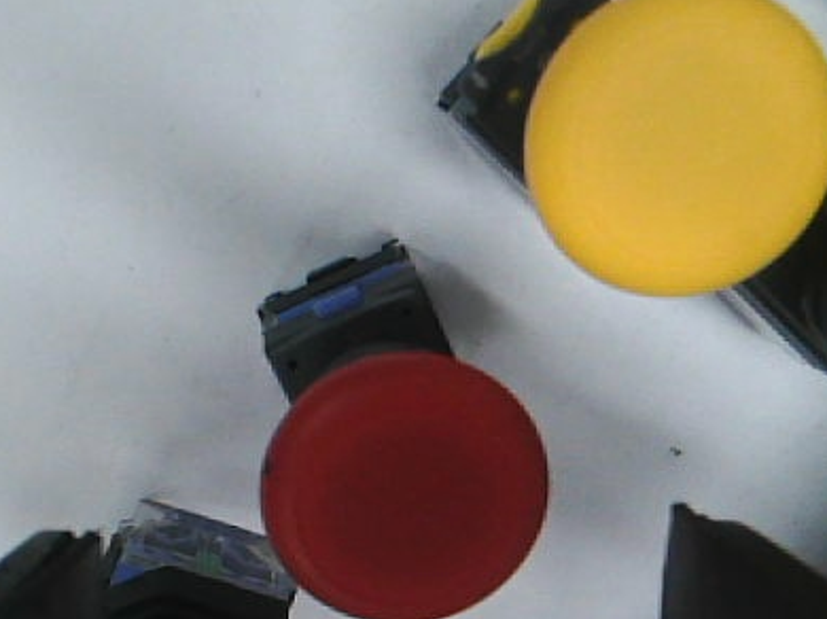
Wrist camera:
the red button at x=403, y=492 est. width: 3.8 cm
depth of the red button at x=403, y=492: 13.7 cm
